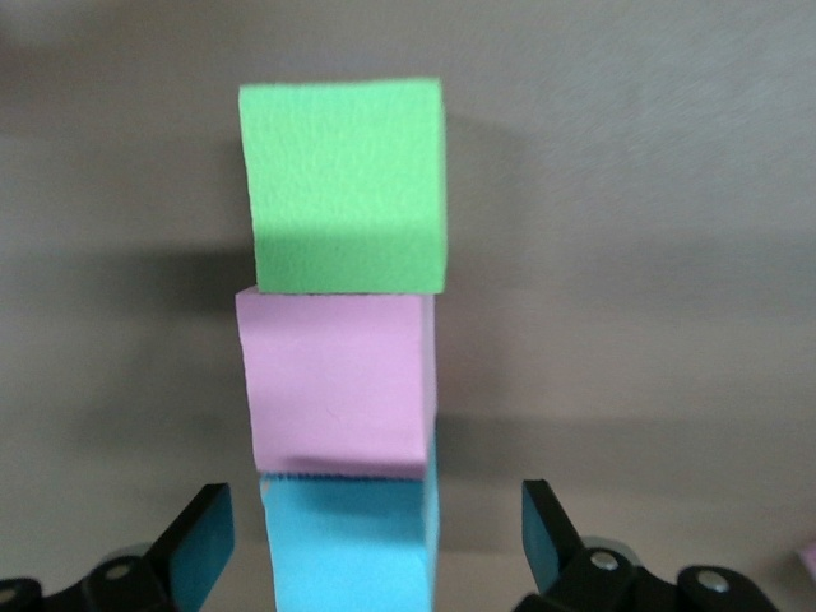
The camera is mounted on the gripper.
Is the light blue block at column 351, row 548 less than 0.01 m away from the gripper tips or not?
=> No.
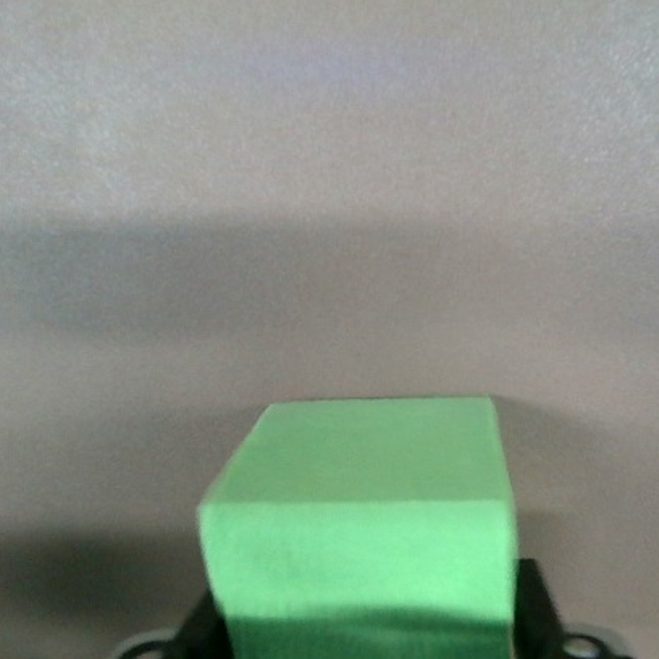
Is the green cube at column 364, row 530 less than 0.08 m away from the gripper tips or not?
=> Yes.
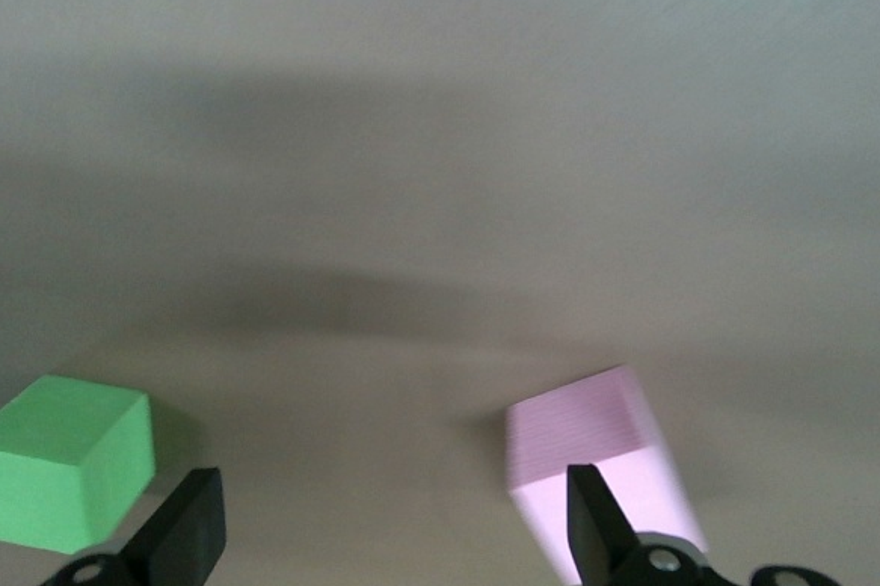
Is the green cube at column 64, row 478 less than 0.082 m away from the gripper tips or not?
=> No.
